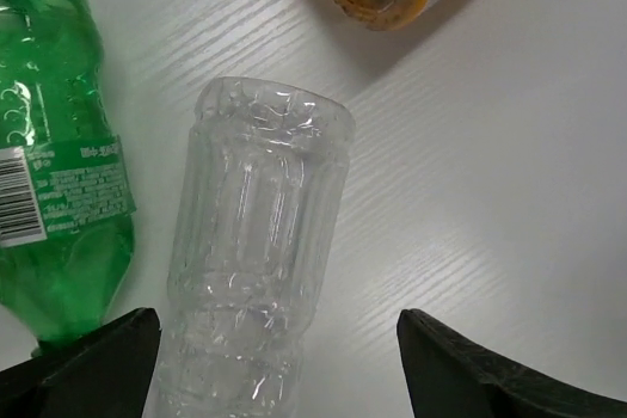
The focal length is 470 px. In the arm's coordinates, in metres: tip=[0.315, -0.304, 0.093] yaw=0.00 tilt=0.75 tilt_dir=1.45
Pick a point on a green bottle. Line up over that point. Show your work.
Green bottle: at (29, 153)
Where the gripper would land: (264, 276)
Offset right in the picture: about -0.079 m
Offset up in the picture: about 0.053 m
Picture right, in the arm's axes = (cos(yaw), sin(yaw)) = (cos(0.00), sin(0.00)) = (1.000, 0.000)
Picture up, in the arm's axes = (-sin(yaw), cos(yaw)) = (0.000, 1.000)
Move = offset right * picture right + offset up * picture up = -0.079 * (1.000, 0.000) + 0.053 * (0.000, 1.000) = (-0.079, 0.053) m
New position = tip + move = (0.315, -0.304) + (-0.079, 0.053) = (0.236, -0.251) m
Distance to move = sqrt((-0.079)^2 + 0.053^2) = 0.095 m
Lined up to begin with (within 0.02 m)? 0.095 >= 0.02, so no
